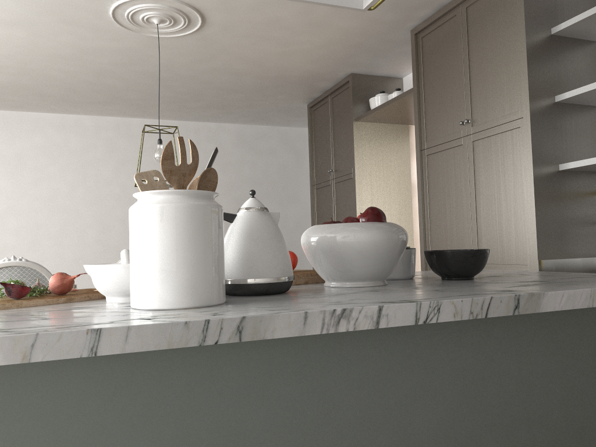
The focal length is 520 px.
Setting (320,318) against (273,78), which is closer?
(320,318)

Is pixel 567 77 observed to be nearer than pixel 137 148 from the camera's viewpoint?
Yes

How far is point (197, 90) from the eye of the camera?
4.98 meters

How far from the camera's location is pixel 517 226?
2.85 m

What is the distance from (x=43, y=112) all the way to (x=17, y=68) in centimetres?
140

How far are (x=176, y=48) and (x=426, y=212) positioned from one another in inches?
88.1

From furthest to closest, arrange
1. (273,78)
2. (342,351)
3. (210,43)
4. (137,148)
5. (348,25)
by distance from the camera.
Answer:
1. (137,148)
2. (273,78)
3. (210,43)
4. (348,25)
5. (342,351)

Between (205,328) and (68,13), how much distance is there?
3.25 meters

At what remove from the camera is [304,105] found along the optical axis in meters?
5.63

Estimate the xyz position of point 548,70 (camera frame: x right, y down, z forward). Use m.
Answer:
(1.35, -0.83, 2.78)

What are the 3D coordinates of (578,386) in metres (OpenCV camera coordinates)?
(0.61, 0.35, 1.12)

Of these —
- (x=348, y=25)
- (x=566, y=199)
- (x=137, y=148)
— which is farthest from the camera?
(x=137, y=148)

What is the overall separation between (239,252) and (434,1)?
2842mm

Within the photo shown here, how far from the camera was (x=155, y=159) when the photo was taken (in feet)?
10.9

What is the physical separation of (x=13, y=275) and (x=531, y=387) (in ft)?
6.76

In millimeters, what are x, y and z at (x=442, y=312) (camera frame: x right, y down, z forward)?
(250, 154, 895)

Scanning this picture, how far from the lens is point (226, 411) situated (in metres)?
0.84

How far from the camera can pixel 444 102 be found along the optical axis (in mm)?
3424

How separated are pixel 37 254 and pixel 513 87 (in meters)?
4.87

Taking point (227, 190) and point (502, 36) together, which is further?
point (227, 190)

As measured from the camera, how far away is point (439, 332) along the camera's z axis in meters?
1.00

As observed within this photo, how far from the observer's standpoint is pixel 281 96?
525cm

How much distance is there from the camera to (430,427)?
3.22 ft
